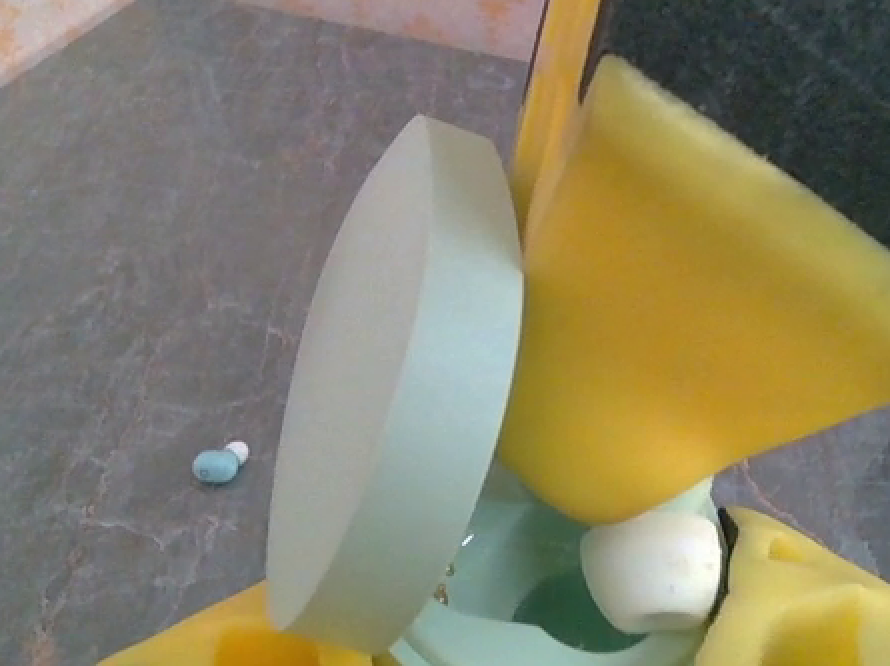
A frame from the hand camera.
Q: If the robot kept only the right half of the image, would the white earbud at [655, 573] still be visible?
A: Yes.
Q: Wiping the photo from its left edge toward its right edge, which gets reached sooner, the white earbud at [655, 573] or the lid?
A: The lid.
